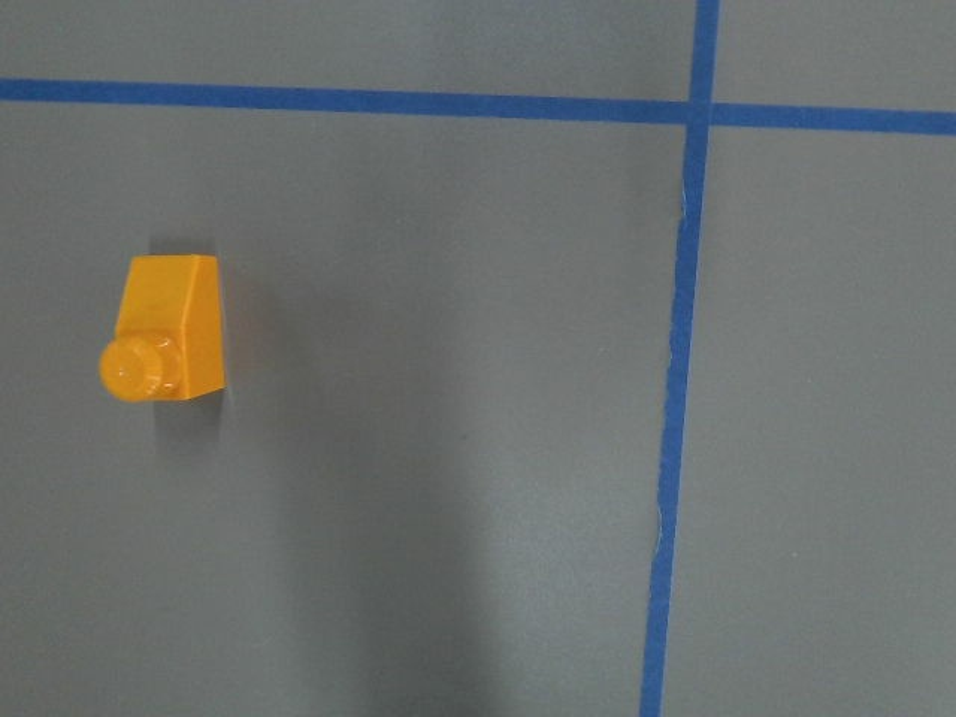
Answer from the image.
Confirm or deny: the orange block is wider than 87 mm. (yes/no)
No
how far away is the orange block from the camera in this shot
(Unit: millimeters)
288
